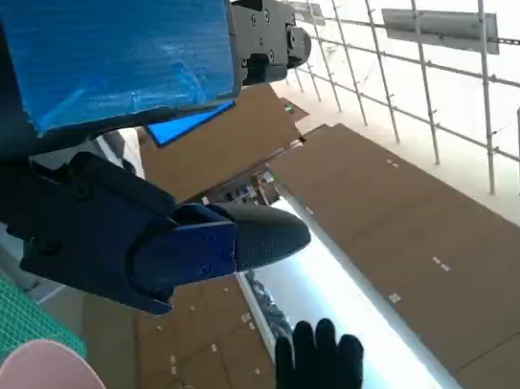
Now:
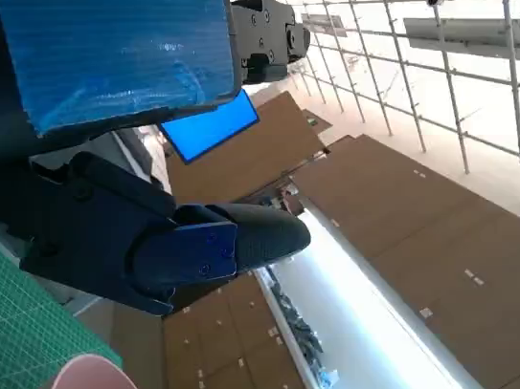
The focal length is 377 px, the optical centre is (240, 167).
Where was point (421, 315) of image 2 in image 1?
[390, 300]
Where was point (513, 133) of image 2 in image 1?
[482, 125]
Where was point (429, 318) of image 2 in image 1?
[397, 303]
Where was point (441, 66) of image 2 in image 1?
[417, 58]
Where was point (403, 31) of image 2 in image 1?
[381, 21]
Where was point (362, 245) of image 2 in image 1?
[335, 232]
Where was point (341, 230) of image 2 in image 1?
[315, 218]
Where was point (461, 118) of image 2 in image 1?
[433, 110]
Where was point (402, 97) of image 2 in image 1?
[378, 88]
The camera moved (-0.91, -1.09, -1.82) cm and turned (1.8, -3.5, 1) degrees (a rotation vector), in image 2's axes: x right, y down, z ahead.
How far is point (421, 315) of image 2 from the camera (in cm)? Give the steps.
In image 1: (390, 300)
Lens distortion: small
Without the rotation = (390, 300) rotated by (-1.8, 3.5, -1) degrees = (422, 314)
Parallax in x = 422 − 421 = 1 px, too small to triangulate
Estimated depth ≈ 195.8 cm
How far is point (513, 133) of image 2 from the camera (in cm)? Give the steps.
In image 1: (482, 125)
Lens distortion: small
Without the rotation = (482, 125) rotated by (-1.8, 3.5, -1) degrees = (514, 131)
Parallax in y = 131 − 133 = -2 px, too small to triangulate
Estimated depth ≈ 287.2 cm
